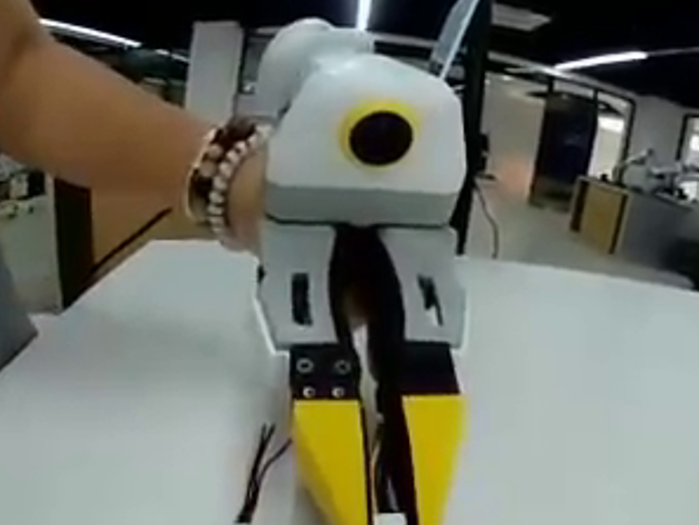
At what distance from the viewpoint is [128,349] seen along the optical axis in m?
0.315

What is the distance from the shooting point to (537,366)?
13.52 inches

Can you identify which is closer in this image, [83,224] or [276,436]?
[276,436]

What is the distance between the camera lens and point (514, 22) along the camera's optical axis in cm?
528.4

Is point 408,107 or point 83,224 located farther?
point 83,224

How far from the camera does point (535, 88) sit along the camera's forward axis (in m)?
5.488

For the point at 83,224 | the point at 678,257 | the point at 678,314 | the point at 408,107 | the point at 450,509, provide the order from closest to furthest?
the point at 408,107, the point at 450,509, the point at 678,314, the point at 83,224, the point at 678,257

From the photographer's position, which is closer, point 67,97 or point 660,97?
point 67,97

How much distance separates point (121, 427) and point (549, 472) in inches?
8.92

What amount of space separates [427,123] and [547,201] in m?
5.953

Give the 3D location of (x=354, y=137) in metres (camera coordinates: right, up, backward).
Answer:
(0.001, 0.046, -0.176)

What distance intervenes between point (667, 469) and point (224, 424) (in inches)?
9.93

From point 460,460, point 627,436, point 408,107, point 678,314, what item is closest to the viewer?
point 408,107

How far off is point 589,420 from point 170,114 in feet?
1.057

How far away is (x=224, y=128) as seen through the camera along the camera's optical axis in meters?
0.273

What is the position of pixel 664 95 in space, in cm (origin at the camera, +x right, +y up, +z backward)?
(398.1, 245.0, -534.5)

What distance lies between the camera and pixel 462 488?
0.208m

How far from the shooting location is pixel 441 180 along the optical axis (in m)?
0.190

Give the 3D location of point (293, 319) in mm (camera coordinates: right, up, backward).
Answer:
(-19, -19, -170)

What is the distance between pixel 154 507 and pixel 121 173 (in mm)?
199

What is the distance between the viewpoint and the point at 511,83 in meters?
5.511

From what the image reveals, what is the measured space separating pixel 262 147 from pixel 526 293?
0.361 metres

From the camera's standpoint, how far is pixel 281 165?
0.187 meters
